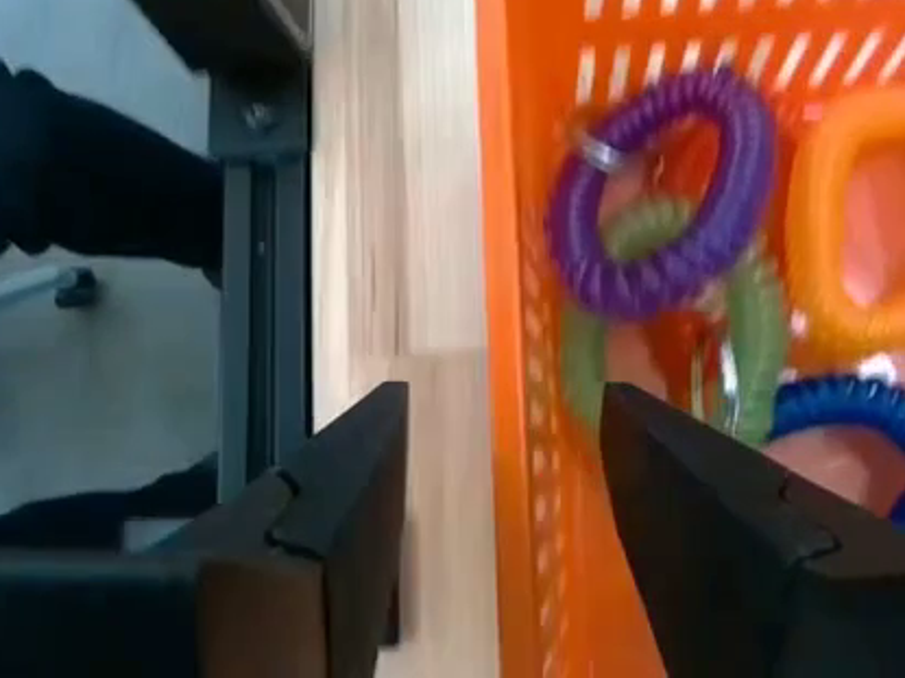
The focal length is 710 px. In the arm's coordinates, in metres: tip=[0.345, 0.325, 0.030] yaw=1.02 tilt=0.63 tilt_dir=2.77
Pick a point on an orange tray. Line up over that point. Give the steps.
Orange tray: pixel (517, 221)
Where the gripper would land: (506, 408)
Gap right in the image ≈ 0.002 m
Gap up in the image ≈ 0.025 m
Image right, in the arm's axes = (cos(yaw), sin(yaw)) = (cos(1.02), sin(1.02)) = (0.523, 0.852)
Image up, in the arm's axes = (-sin(yaw), cos(yaw)) = (-0.852, 0.523)
Move = gap right × image right + gap up × image up = 0.002 × (0.523, 0.852) + 0.025 × (-0.852, 0.523) = (-0.020, 0.015) m
Target = tip + move = (0.345, 0.325) + (-0.020, 0.015) = (0.325, 0.340) m
Length of the move = √((-0.020)² + 0.015²) = 0.025 m
Already lined up (within 0.02 m)? 0.025 ≥ 0.02, so no
